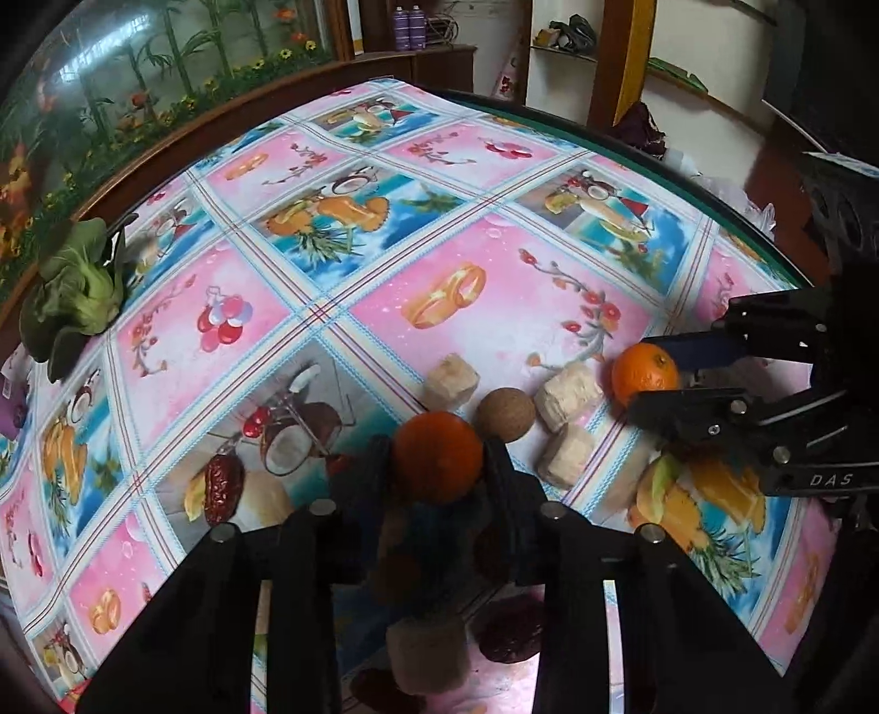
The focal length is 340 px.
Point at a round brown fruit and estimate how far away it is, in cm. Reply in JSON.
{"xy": [505, 414], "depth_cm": 12.0}
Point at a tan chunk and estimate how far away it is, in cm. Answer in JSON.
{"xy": [429, 647], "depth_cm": 7.4}
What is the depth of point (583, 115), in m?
0.90
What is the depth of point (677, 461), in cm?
11.9
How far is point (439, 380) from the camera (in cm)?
12.0
